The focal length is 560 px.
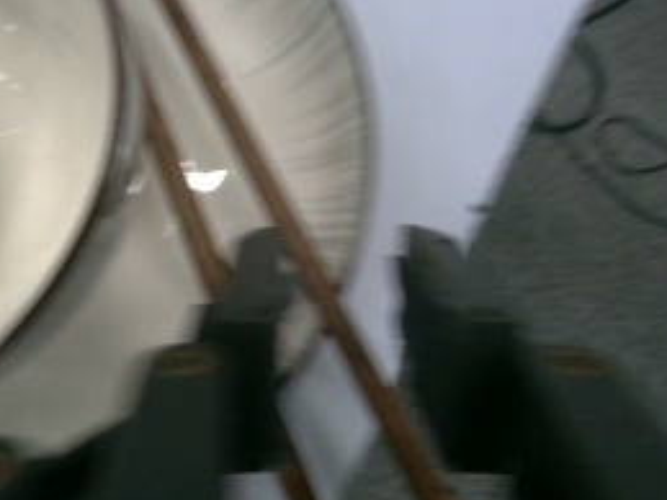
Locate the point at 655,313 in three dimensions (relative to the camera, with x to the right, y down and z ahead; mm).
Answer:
(482, 95, 875)

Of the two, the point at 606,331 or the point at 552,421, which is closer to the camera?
the point at 552,421

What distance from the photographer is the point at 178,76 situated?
6.23 inches

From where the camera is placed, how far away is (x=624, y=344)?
0.862 meters

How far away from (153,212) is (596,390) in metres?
0.119

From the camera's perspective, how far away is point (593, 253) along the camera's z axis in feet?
2.865

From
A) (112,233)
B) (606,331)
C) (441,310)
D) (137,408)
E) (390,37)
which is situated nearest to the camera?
(137,408)

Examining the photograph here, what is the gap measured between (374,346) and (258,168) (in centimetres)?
6.2

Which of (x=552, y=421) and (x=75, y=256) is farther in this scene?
(x=75, y=256)

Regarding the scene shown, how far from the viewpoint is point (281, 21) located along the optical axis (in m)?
0.153

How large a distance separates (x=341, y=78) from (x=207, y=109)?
1.56 inches

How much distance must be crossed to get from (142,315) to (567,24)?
16.6 cm

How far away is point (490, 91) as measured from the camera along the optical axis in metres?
0.184

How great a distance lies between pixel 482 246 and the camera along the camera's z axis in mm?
851

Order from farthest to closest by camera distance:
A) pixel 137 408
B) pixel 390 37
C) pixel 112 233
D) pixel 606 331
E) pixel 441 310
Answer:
1. pixel 606 331
2. pixel 390 37
3. pixel 112 233
4. pixel 441 310
5. pixel 137 408

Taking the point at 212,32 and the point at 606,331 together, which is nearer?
the point at 212,32

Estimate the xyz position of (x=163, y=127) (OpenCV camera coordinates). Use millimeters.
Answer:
(-43, -31, 138)

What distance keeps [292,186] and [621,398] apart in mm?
104

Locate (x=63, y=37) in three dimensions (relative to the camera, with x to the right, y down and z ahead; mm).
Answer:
(-56, -44, 110)

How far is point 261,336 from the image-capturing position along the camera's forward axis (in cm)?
7.5

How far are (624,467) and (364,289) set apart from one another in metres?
0.113

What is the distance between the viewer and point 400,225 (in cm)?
17.2

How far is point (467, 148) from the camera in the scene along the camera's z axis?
17.9 cm
